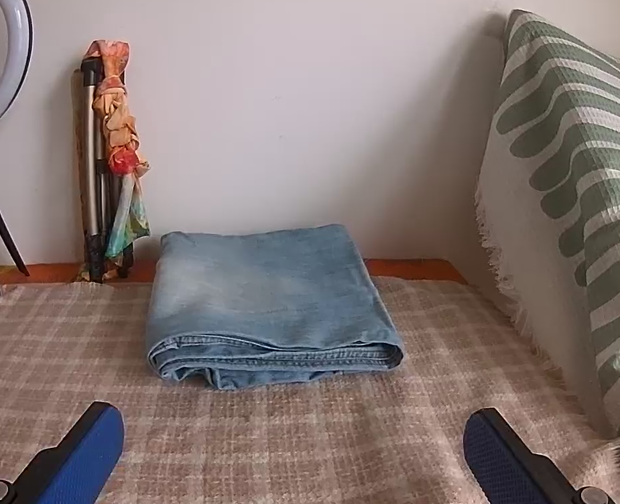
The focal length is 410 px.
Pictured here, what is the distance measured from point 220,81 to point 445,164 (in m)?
0.353

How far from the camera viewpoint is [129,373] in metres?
0.362

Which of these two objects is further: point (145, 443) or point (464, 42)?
point (464, 42)

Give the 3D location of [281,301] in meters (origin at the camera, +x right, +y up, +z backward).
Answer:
(-0.030, -0.053, -0.440)

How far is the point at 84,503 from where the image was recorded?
0.233 ft

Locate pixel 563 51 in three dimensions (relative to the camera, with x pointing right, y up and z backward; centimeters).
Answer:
(34.4, 27.8, -44.0)

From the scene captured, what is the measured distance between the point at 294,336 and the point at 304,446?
10.8 cm

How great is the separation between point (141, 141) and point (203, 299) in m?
0.266

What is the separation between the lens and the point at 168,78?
0.511 metres

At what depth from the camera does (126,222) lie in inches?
20.41

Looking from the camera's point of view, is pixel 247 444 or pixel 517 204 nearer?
pixel 247 444

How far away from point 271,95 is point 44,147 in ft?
1.135

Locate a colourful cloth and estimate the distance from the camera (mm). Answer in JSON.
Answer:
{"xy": [112, 162], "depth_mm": 474}

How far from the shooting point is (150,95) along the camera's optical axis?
20.30 inches

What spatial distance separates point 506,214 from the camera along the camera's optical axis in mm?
501

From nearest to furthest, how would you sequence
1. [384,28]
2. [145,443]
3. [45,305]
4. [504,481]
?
1. [504,481]
2. [145,443]
3. [45,305]
4. [384,28]

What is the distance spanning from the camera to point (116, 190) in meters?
0.498

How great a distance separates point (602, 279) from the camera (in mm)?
373
